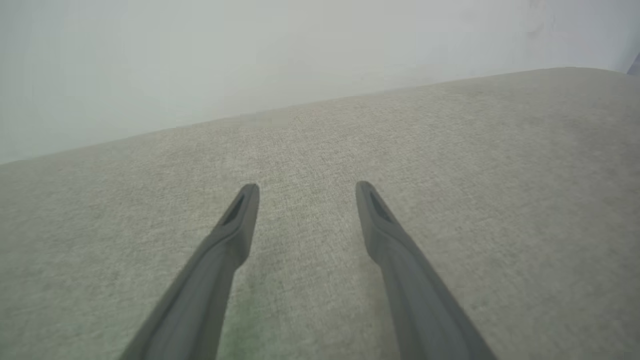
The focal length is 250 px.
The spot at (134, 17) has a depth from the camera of 0.357 m.
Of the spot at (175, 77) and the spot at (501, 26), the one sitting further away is the spot at (501, 26).
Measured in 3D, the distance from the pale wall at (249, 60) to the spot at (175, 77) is 0.130 m.
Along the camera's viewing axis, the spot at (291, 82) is 0.474 m out.
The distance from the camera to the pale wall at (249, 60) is 0.434 m.
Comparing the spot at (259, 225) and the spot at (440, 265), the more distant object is the spot at (259, 225).
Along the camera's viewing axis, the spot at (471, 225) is 0.126 m out.
